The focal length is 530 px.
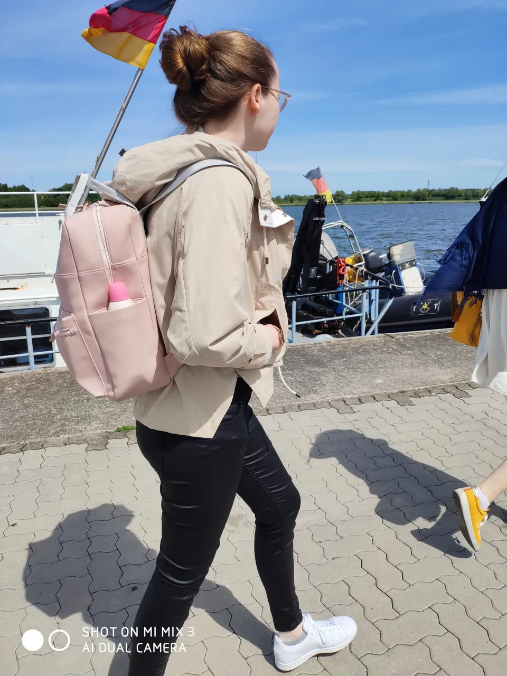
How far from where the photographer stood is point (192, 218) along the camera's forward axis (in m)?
1.24

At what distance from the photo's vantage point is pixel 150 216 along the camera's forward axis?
137 centimetres

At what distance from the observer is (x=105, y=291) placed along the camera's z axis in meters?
1.32

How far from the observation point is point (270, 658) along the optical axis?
2021mm

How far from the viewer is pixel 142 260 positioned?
4.38ft

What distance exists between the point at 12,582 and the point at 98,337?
1.69m

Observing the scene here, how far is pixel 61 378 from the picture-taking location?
4855 mm

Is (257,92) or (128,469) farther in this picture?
(128,469)

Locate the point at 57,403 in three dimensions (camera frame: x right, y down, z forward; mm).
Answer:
(-1610, 541, 4324)

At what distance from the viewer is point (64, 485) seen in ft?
10.4

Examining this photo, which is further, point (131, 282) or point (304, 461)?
point (304, 461)

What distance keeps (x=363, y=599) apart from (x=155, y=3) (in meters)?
5.21

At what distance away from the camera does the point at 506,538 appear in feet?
8.93

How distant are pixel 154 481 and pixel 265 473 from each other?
168 centimetres

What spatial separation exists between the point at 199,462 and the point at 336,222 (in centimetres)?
979

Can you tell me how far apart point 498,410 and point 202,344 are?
12.0 ft

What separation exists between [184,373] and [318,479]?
210 centimetres

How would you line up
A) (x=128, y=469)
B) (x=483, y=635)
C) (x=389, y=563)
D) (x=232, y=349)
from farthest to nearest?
1. (x=128, y=469)
2. (x=389, y=563)
3. (x=483, y=635)
4. (x=232, y=349)

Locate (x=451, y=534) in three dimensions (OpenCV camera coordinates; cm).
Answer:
(105, 104, 277)

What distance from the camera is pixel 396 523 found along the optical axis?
285cm

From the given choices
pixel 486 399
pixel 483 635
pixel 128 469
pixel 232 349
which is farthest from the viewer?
pixel 486 399

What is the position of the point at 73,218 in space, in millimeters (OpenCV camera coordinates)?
(-441, -292, 1285)

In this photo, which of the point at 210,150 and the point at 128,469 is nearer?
the point at 210,150
